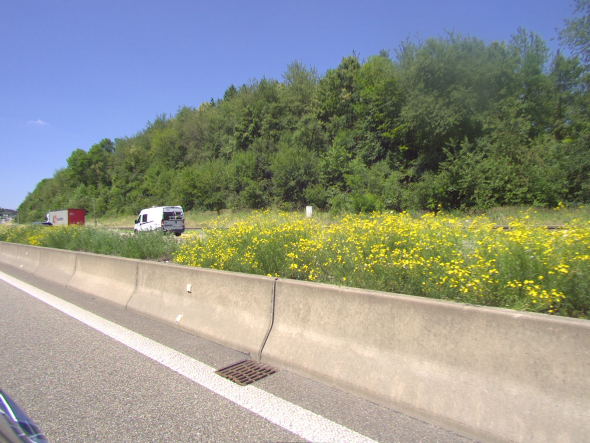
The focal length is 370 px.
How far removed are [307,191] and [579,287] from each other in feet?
112

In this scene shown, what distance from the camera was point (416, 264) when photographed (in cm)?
323

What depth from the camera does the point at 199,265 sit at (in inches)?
240

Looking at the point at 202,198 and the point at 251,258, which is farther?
the point at 202,198

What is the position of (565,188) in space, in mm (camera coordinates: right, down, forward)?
(20938, -2494, 28337)

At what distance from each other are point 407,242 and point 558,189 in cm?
2869

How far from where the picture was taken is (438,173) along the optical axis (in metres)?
29.6

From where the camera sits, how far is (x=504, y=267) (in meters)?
2.81

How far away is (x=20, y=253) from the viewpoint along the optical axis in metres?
13.2

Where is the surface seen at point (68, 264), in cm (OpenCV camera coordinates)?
(-559, 102, 913)

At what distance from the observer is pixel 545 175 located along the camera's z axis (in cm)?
2999

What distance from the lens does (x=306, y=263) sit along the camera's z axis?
182 inches

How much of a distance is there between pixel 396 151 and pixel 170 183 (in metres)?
40.5

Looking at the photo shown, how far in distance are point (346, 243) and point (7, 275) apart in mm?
12043

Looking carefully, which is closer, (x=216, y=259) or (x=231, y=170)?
(x=216, y=259)

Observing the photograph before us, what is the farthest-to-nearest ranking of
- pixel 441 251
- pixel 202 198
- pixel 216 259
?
pixel 202 198, pixel 216 259, pixel 441 251

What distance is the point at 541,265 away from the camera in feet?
9.23

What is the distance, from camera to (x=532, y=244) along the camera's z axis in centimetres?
294

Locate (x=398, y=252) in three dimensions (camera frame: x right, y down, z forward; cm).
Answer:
(97, 28, 347)

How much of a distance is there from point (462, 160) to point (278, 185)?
19.5m

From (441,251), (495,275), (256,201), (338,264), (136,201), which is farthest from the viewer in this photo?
(136,201)

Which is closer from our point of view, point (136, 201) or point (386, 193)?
point (386, 193)

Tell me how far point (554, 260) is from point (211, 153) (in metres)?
64.8
